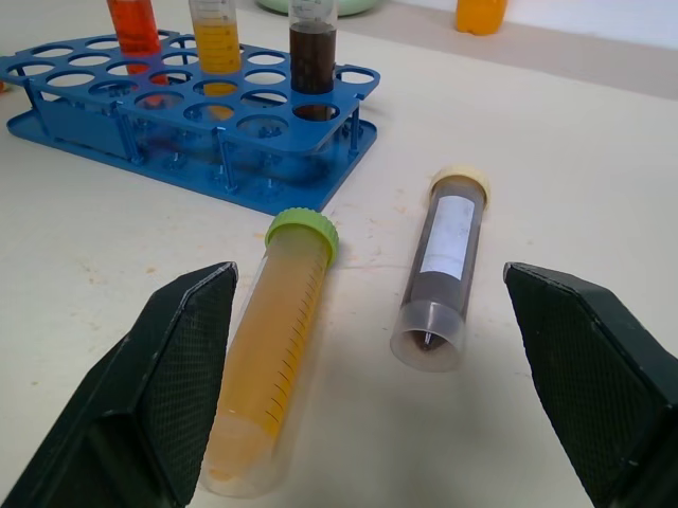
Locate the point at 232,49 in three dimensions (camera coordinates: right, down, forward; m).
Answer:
(-0.067, -0.135, 0.274)

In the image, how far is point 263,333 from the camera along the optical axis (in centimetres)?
14.4

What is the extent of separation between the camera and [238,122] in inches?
9.08

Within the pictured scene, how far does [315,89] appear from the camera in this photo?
25.9 cm

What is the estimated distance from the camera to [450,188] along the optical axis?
0.718ft

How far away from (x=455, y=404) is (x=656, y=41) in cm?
62.1

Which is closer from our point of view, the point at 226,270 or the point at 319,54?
the point at 226,270

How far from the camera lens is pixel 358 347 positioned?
0.178 m

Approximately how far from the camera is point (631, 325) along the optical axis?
2.63 inches

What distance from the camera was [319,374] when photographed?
167 mm

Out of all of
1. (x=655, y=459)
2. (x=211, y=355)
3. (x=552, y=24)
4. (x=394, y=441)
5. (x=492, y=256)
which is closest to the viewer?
(x=655, y=459)

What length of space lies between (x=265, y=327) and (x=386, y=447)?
0.193 feet

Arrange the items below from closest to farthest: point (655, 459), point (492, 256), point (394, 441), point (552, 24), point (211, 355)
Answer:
point (655, 459) → point (211, 355) → point (394, 441) → point (492, 256) → point (552, 24)

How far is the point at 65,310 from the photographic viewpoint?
0.618ft

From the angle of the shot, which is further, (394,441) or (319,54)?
(319,54)

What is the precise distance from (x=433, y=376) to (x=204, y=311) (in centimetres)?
11.6

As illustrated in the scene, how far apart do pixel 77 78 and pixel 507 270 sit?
1.137ft

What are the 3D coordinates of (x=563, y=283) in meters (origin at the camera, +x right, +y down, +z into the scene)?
(0.044, 0.006, 0.080)

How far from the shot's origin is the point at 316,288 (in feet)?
0.572

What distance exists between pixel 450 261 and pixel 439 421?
6.5cm

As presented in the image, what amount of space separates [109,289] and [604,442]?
0.201 metres

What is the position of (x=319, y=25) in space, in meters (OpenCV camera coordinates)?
(-0.009, -0.131, 0.238)

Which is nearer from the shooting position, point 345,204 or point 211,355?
point 211,355
